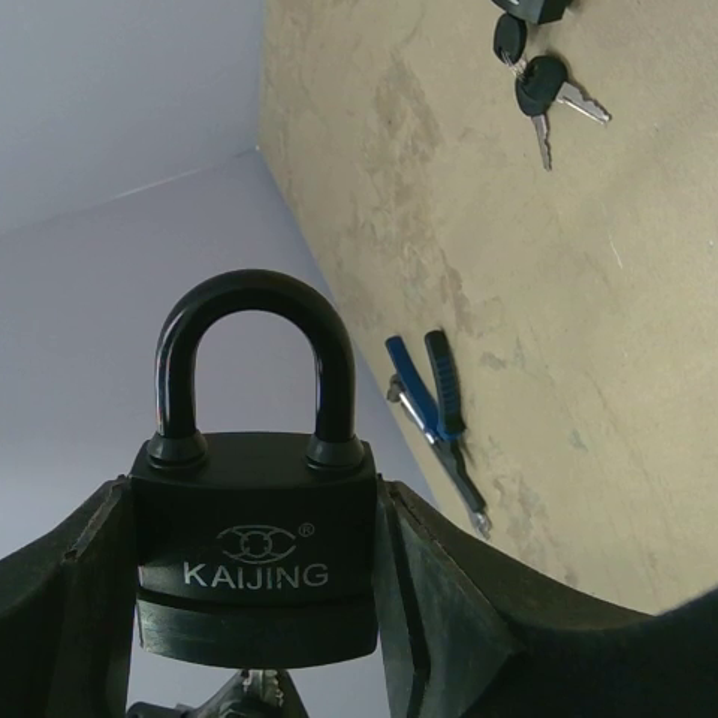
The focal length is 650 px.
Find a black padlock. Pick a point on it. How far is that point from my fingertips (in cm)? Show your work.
Where the fingertips would meet: at (258, 525), depth ≈ 14.6 cm
Black padlock: at (255, 500), depth ≈ 13.4 cm
Ahead = object depth - fingertip depth = 13.4 - 14.6 = -1.2 cm
Right of the fingertips ≈ -0.1 cm
Down from the fingertips ≈ -0.8 cm
Total distance = sqrt(ahead^2 + right^2 + down^2) = sqrt((-1.2)^2 + (-0.1)^2 + (-0.8)^2) = 1.4 cm
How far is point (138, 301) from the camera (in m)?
0.860
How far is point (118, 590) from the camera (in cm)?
11.5
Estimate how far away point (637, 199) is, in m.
0.316
